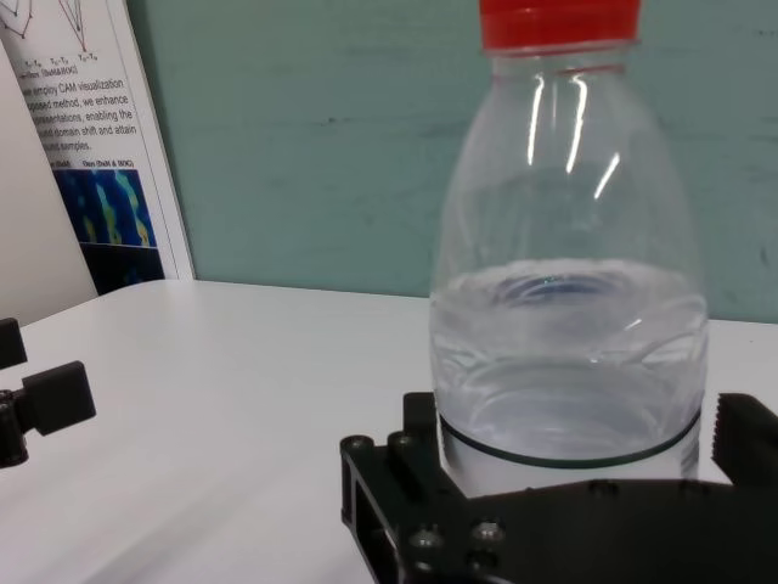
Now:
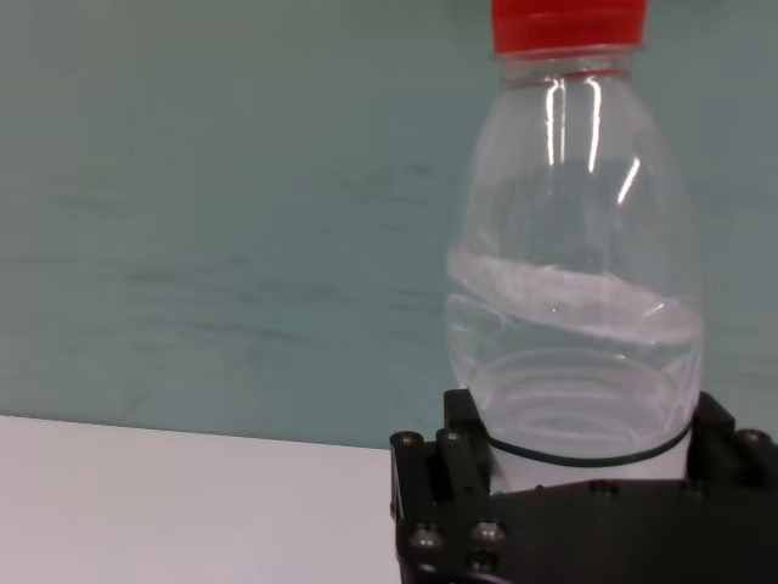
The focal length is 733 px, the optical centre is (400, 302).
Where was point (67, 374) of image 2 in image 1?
[363, 244]
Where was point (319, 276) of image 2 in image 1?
[657, 109]
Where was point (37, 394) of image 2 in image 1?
[333, 266]
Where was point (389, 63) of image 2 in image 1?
out of view
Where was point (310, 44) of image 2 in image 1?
out of view
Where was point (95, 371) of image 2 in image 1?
[391, 240]
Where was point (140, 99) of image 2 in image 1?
out of view
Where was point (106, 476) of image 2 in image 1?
[421, 344]
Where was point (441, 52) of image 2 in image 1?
out of view
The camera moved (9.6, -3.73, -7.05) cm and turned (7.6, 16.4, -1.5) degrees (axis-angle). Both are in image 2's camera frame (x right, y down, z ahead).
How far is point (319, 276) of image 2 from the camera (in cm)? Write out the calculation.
Same point in image 1: (657, 109)
Lens distortion: small
With the camera's turn undone = (657, 109) rotated by (-7.6, -16.4, 1.5) degrees = (437, 222)
Disparity in x = 437 - 319 = 118 px
Pixels from centre = 437 - 400 = 37 px
Depth = (focal length * move right - pixels from centre * move ahead) / disparity = (733 * 9.6 - 37 * (-7.05)) / 118 = (7036.8 - (-260.85)) / 118 = 7297.65 / 118 = 61.8 cm
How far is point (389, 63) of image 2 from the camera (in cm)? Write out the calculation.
Same point in image 1: out of view, so can't triangulate
Depth ≈ 57.4 cm
